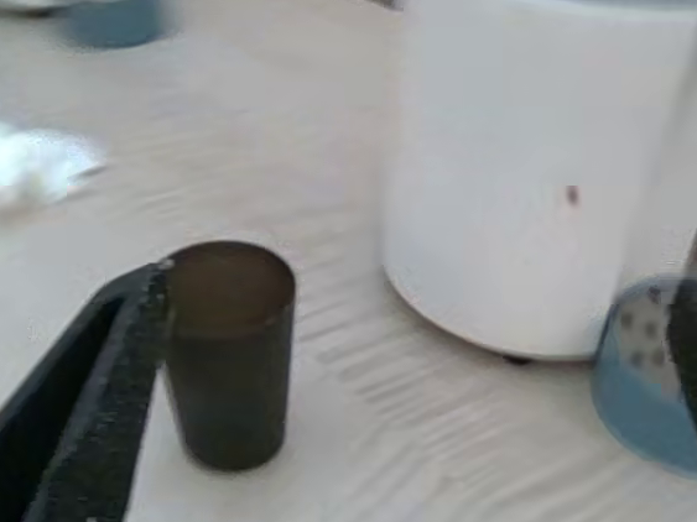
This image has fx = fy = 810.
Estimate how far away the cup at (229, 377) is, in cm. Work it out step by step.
Physical size ~ 13.3 cm
Edges: (227, 470), (233, 241)
Size in pixels = sqrt((233 - 227)**2 + (470 - 241)**2) = 229 px
Distance = focal length * physical size / size in pixels = 810 * 13.3 / 229 = 47.0 cm
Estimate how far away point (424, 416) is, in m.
0.520
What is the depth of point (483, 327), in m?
0.540
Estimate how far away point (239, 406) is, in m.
0.440
